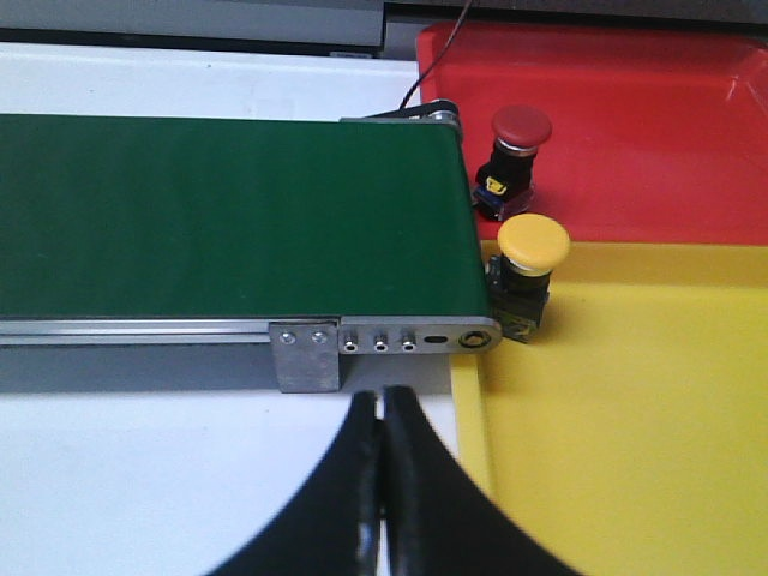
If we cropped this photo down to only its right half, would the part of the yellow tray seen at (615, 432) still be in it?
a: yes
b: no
a
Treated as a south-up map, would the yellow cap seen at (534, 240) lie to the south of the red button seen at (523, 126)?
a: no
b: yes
a
